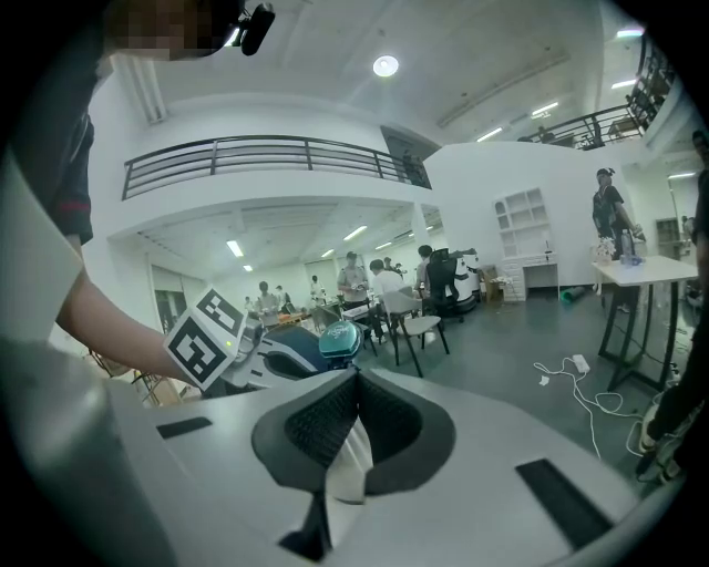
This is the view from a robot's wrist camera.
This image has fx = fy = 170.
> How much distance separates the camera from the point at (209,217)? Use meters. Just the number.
2.33
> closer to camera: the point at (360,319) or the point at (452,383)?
point at (452,383)
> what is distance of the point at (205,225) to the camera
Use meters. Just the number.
2.48
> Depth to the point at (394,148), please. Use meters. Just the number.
5.17
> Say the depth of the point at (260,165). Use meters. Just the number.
2.26
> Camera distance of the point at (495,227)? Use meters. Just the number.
2.87
